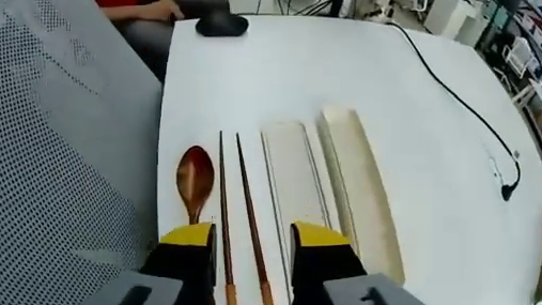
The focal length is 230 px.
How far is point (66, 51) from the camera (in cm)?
15.3
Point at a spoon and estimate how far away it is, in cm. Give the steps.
Pixel: (192, 178)
Edges: (176, 185), (212, 185)
Apparent size = 212 - 176 = 36 px
Actual size ≈ 3.7 cm
Depth = focal length · actual size / apparent size = 230 · 3.7 / 36 = 23.6 cm
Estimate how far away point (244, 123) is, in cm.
28.7
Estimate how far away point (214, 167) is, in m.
0.248
